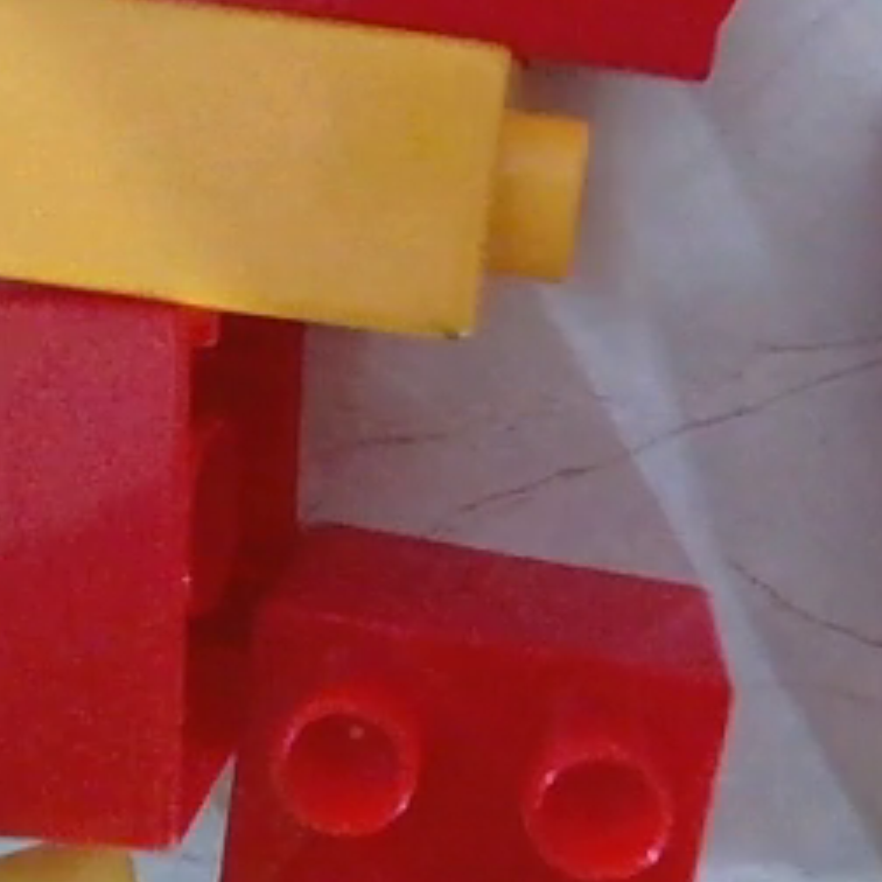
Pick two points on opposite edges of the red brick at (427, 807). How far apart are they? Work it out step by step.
Real size ≈ 3.1 cm
Edge pixels: (236, 775), (702, 855)
Size in pixels = sqrt((702 - 236)^2 + (855 - 775)^2) = 473 px
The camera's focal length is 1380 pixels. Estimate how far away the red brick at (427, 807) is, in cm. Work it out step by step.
Depth = focal length * real size / size in pixels = 1380 * 3.1 / 473 = 9.0 cm
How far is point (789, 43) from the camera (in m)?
0.099
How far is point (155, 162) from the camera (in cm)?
7.1
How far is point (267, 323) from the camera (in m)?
0.091
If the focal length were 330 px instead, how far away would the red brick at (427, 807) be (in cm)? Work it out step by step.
Depth = focal length * real size / size in pixels = 330 * 3.1 / 473 = 2.2 cm
